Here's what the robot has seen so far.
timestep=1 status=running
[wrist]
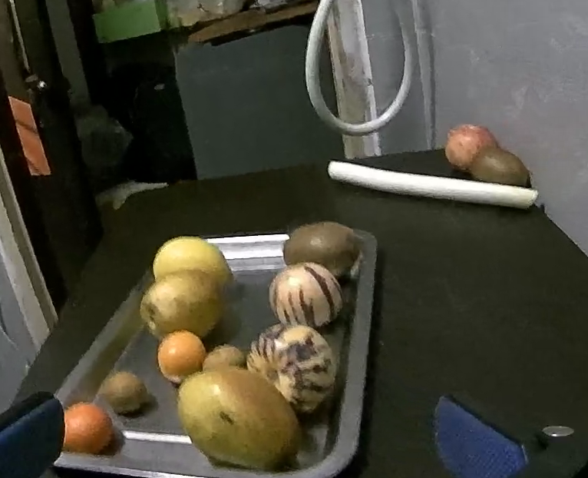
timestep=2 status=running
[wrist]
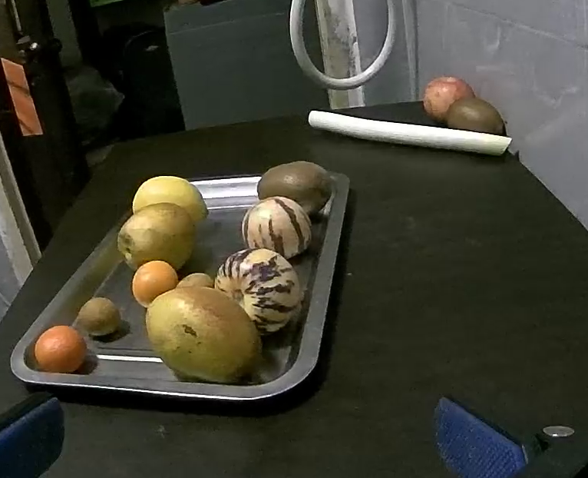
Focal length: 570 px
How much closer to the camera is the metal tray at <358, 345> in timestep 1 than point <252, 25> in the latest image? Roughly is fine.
938 millimeters
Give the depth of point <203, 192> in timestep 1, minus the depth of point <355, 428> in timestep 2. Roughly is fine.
452 millimeters
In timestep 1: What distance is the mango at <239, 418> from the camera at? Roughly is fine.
approximately 286 millimeters
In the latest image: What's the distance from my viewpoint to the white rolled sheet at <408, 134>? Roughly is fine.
approximately 620 millimeters
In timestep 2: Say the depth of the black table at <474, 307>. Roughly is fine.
approximately 370 millimeters
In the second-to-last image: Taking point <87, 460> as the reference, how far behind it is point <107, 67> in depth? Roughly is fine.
approximately 1763 millimeters
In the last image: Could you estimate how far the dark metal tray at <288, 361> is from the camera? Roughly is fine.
approximately 342 millimeters
